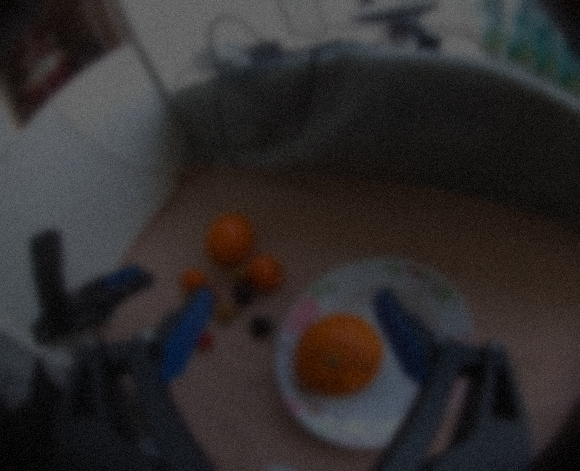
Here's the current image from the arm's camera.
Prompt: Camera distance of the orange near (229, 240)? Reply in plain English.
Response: Close to 27.2 centimetres.

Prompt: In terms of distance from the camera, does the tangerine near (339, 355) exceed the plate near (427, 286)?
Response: No.

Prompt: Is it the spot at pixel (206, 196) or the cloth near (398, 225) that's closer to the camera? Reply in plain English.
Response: The cloth near (398, 225) is nearer.

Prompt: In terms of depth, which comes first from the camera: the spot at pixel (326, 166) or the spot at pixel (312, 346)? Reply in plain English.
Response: The spot at pixel (312, 346), I think.

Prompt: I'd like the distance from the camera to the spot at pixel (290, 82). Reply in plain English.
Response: The camera is 23.4 centimetres from the spot at pixel (290, 82).

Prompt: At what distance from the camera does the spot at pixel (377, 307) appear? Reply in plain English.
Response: 10.2 centimetres.

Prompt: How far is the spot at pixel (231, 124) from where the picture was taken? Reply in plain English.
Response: I'd say 33.7 centimetres.

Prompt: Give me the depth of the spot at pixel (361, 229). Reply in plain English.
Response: Close to 27.1 centimetres.

